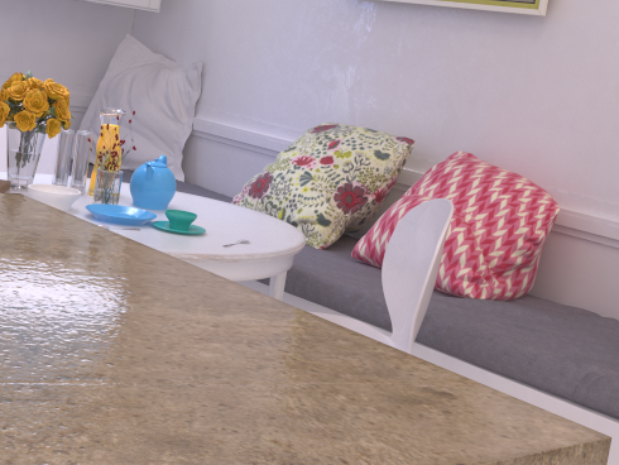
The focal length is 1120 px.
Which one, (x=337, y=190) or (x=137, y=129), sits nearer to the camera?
(x=337, y=190)

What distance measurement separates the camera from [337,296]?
344 cm

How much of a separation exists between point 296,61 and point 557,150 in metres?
1.37

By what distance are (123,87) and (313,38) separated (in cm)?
112

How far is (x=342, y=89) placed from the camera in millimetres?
4516

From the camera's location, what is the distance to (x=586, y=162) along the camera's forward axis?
370 centimetres

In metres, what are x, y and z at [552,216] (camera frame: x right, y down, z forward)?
(0.77, -0.05, 3.57)

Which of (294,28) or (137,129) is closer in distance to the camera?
(294,28)

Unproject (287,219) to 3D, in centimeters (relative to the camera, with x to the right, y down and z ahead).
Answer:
(-8, -5, 401)

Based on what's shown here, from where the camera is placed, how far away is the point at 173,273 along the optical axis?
1.48 metres

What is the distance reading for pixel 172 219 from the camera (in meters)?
2.99

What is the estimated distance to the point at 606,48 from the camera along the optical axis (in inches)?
143

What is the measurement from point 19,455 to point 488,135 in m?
3.33

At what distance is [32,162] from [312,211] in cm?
108

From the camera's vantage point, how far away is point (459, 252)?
3.47 metres

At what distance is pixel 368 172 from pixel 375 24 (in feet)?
2.33

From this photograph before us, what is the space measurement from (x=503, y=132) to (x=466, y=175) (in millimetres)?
325

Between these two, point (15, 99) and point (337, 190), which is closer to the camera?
point (15, 99)

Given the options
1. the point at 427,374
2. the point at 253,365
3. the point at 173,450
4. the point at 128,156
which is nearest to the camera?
the point at 173,450

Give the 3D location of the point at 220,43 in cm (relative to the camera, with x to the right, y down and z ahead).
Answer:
(-41, -87, 509)

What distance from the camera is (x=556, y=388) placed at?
291 cm

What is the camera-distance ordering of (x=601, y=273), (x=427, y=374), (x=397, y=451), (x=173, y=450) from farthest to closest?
1. (x=601, y=273)
2. (x=427, y=374)
3. (x=397, y=451)
4. (x=173, y=450)

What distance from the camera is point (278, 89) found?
480 cm
